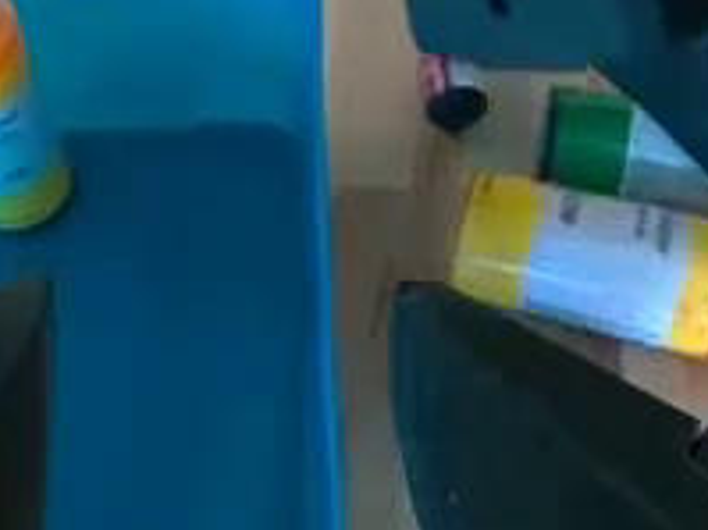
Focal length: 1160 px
**From the camera, how far is the blue tub at (168, 378)?
(A) 133 centimetres
(B) 65 centimetres
(C) 32 centimetres**
C

**Depth to the spot at pixel (23, 307), please.
(A) 5 centimetres
(B) 9 centimetres
(C) 2 centimetres**
B

**Compared with the spot at pixel (400, 250), is the spot at pixel (595, 435) farther from the camera?
(A) No
(B) Yes**
A

**Find which of the spot at pixel (592, 403) and the spot at pixel (161, 425) lies farther from the camera.
(A) the spot at pixel (592, 403)
(B) the spot at pixel (161, 425)**
B

**What's the distance from my viewpoint to the spot at pixel (674, 510)?
(A) 5 centimetres
(B) 7 centimetres
(C) 3 centimetres**
B

**How far is the spot at pixel (144, 375) from me, looking through this camera?
(A) 70 centimetres
(B) 32 centimetres
(C) 153 centimetres**
B

**Can you estimate how far the spot at pixel (592, 403) is from the blue tub at (168, 378)?
(A) 53 centimetres
(B) 24 centimetres**
B

